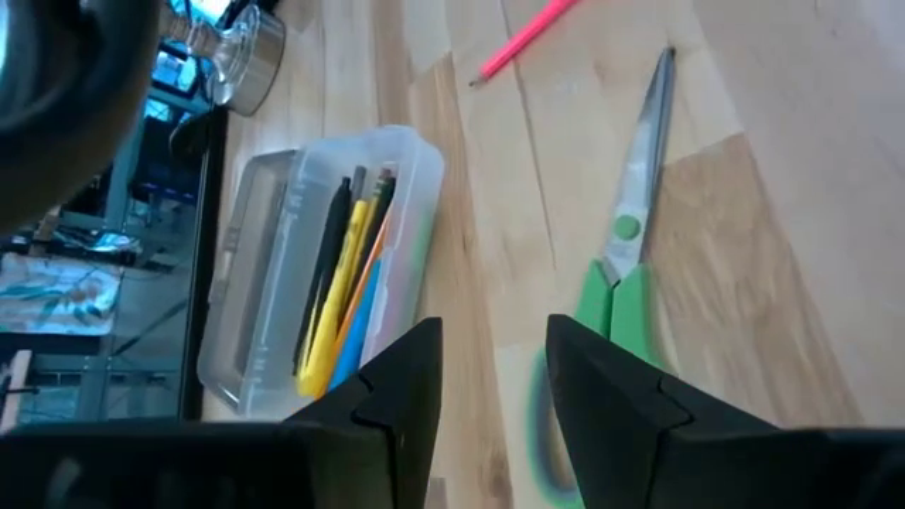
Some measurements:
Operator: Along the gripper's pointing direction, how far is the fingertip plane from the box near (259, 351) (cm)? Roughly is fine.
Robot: 20 centimetres
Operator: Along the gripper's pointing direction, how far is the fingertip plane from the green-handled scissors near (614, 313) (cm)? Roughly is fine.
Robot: 7 centimetres
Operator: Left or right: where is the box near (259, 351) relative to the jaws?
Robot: Left
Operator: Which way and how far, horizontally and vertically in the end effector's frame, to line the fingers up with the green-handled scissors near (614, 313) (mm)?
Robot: 54 millimetres right, then 29 millimetres down
